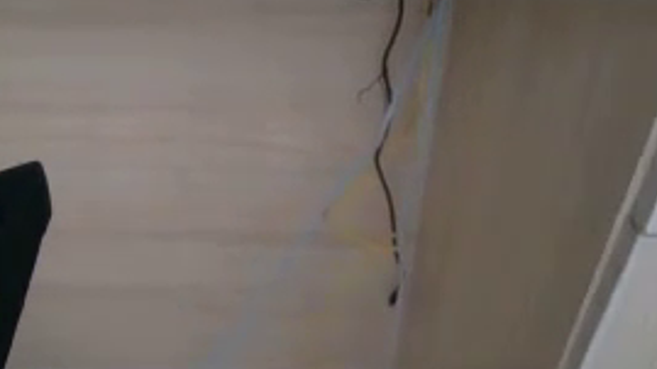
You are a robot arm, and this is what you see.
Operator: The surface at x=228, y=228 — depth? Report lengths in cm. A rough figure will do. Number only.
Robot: 100
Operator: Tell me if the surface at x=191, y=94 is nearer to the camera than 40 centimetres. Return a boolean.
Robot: false
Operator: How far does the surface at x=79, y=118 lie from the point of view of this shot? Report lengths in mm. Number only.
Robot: 887
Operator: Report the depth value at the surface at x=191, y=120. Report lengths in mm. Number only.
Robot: 891
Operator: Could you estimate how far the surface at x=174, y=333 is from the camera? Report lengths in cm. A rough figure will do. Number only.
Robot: 114
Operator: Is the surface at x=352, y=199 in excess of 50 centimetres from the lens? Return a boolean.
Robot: true
